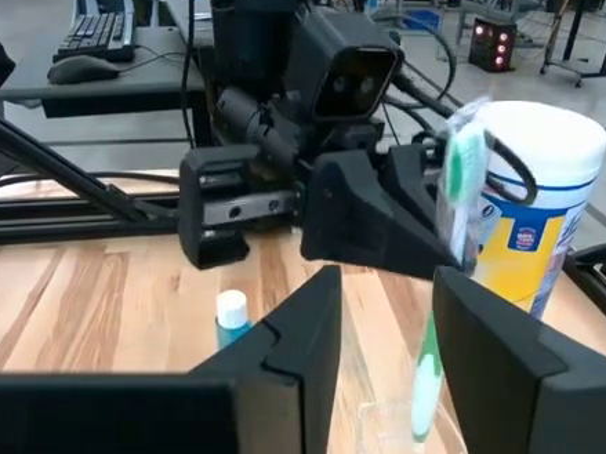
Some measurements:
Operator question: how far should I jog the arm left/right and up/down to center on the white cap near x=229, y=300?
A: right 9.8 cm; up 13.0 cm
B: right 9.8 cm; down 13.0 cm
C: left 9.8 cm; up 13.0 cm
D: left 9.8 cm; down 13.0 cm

D

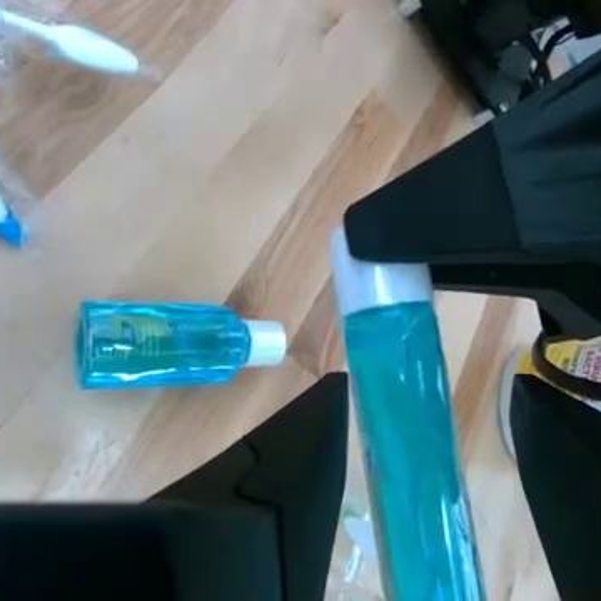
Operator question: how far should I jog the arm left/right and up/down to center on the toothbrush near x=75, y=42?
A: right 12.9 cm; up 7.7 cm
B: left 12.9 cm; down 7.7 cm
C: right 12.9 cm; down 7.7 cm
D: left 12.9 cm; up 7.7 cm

D

